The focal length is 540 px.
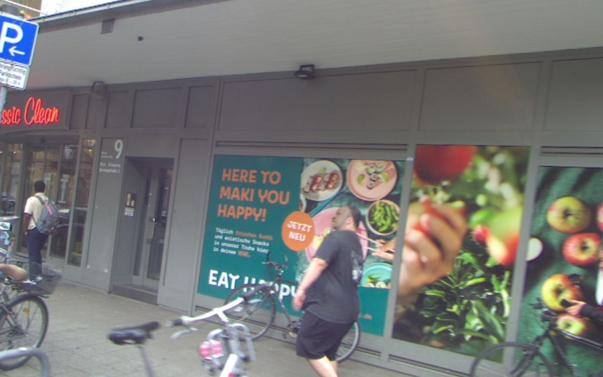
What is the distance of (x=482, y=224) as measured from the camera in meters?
5.96

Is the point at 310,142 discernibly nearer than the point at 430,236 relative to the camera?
No

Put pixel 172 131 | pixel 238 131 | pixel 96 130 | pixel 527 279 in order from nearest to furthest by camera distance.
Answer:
pixel 527 279 < pixel 238 131 < pixel 172 131 < pixel 96 130

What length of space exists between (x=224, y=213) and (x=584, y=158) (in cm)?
421

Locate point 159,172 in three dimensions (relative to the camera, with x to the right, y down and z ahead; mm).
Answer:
(-2397, -262, 8897)

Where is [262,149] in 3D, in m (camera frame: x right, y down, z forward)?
(-0.54, -0.49, 7.31)

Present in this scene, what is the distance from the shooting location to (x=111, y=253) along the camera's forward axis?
8.48m

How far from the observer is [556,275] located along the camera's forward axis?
5.58 meters

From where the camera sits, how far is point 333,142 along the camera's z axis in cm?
684

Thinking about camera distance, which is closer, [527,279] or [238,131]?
[527,279]

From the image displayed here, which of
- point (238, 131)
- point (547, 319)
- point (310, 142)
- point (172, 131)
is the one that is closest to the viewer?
point (547, 319)

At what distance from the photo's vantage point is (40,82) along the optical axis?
9427 mm

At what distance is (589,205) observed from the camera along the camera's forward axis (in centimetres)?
553

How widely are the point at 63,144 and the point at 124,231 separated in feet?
9.02

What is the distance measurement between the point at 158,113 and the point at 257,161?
6.89ft

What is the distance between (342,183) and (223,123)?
205cm

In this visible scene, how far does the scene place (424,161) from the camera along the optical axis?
20.7ft

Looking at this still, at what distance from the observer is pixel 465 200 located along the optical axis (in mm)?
6052

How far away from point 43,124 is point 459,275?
770 cm

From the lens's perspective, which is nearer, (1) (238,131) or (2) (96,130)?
(1) (238,131)

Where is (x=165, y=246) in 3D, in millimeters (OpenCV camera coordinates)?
(-2549, 1035, 9801)

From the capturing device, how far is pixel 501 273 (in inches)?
225

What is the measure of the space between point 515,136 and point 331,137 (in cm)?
203
